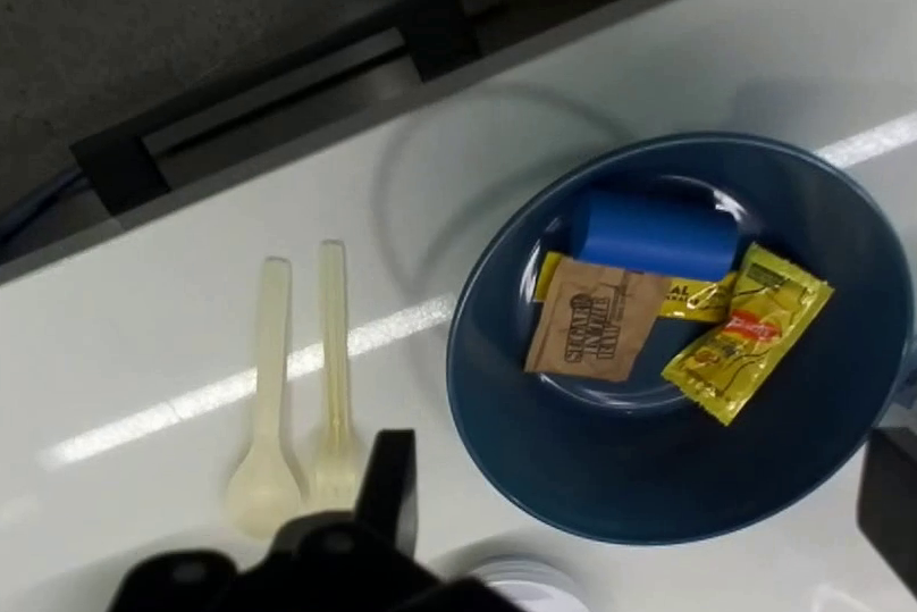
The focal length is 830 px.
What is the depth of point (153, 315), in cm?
36.7
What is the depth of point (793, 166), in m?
0.28
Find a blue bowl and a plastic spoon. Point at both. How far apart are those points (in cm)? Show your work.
Blue bowl: at (605, 454), depth ~ 38.4 cm
Plastic spoon: at (262, 494), depth ~ 40.9 cm
Difference in the image plane ~ 16.6 cm
Depth difference = 40.9 - 38.4 = 2.5 cm
Distance = sqrt(difference in the image plane**2 + depth difference**2) = sqrt(16.6**2 + 2.5**2) = 16.8 cm
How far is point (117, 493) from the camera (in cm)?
41.2
